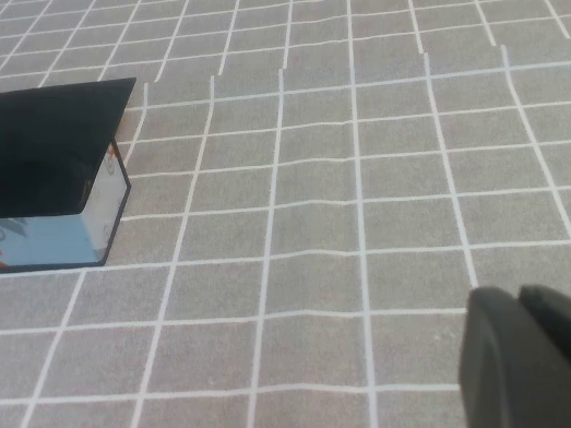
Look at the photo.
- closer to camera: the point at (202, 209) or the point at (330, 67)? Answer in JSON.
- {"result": "point at (202, 209)"}
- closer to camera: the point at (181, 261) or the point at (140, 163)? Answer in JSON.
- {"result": "point at (181, 261)"}
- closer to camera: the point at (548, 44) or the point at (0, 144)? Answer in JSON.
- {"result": "point at (0, 144)"}
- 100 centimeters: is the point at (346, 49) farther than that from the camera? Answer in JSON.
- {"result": false}
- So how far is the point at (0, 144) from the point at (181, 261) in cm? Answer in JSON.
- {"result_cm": 13.5}
